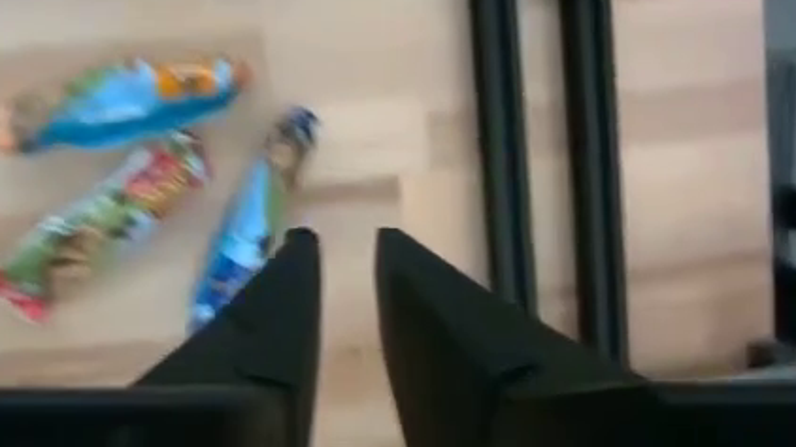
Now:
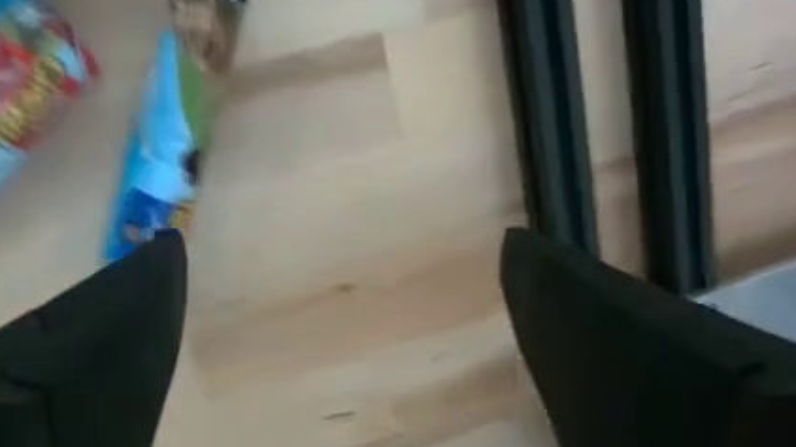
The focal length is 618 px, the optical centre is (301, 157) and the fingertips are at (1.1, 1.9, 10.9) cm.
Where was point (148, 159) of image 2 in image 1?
[234, 237]
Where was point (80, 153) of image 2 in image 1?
[189, 228]
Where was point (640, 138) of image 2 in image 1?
[578, 273]
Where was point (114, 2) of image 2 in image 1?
[229, 136]
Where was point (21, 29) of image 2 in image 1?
[173, 144]
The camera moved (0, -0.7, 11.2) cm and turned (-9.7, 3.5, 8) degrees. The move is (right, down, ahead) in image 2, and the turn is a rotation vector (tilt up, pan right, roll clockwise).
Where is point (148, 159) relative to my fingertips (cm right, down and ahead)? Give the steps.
Same point in image 1: (234, 237)
Lens distortion: small
With the camera's turn undone = (234, 237) rotated by (9.7, -3.5, -8) degrees = (201, 144)
Disparity in x = 201 − 148 = 53 px
Pixels from centre = 201 − 301 = -100 px
Depth = (focal length × move right − pixels from centre × move ahead) ÷ disparity = (618 × 0 − (-100) × 11.2) ÷ 53 = (0 − (-1120)) ÷ 53 = 1120 ÷ 53 = 21.1 cm
Right of the camera = (x − centre x) × depth ÷ focal length = (148 − 301) × 21.1 ÷ 618 = -5.2 cm
Down from the camera = (y − centre y) × depth ÷ focal length = (159 − 157) × 21.1 ÷ 618 = 0.1 cm
From the fingertips = (right, down, depth) − fingertips = (-5.2, 0.1, 21.1) − (1.1, 1.9, 10.9) = (-6.3, -1.8, 10.2) cm
Between the fingers? no
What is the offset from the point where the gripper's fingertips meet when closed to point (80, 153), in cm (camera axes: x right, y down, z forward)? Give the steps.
Same point in image 1: (189, 228)
Lens distortion: small
With the camera's turn undone = (189, 228) rotated by (9.7, -3.5, -8) degrees = (154, 141)
Disparity in x = 154 − 80 = 74 px
Pixels from centre = 154 − 301 = -147 px
Depth = (focal length × move right − pixels from centre × move ahead) ÷ disparity = (618 × 0 − (-147) × 11.2) ÷ 74 = (0 − (-1646.4)) ÷ 74 = 1646.4 ÷ 74 = 22.2 cm
Right of the camera = (x − centre x) × depth ÷ focal length = (80 − 301) × 22.2 ÷ 618 = -7.9 cm
Down from the camera = (y − centre y) × depth ÷ focal length = (153 − 157) × 22.2 ÷ 618 = -0.1 cm
From the fingertips = (right, down, depth) − fingertips = (-7.9, -0.1, 22.2) − (1.1, 1.9, 10.9) = (-9.0, -2.0, 11.3) cm
Between the fingers? no
